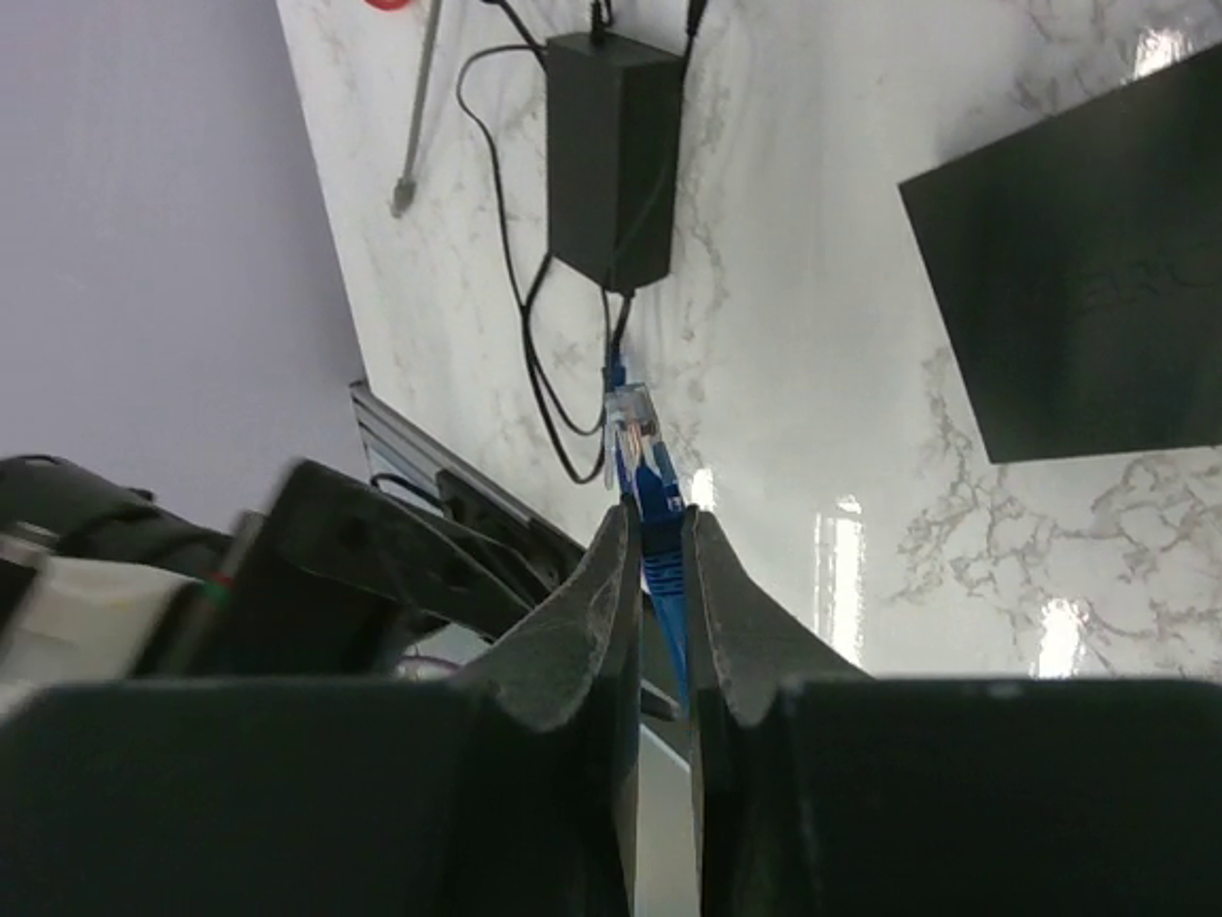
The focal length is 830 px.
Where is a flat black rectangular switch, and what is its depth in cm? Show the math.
Location: (1157, 302)
Opposite edges: (1128, 86), (1159, 448)
Span in the image = sqrt((1159 - 1128)**2 + (448 - 86)**2) = 363 px
Physical span ~ 9.9 cm
Depth = focal length * physical span / span in the image = 830 * 9.9 / 363 = 22.6 cm
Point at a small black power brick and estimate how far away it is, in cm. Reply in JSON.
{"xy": [612, 153], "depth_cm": 36.0}
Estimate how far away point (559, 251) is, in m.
0.417
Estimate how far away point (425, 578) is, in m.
0.208
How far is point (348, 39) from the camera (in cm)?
60.9
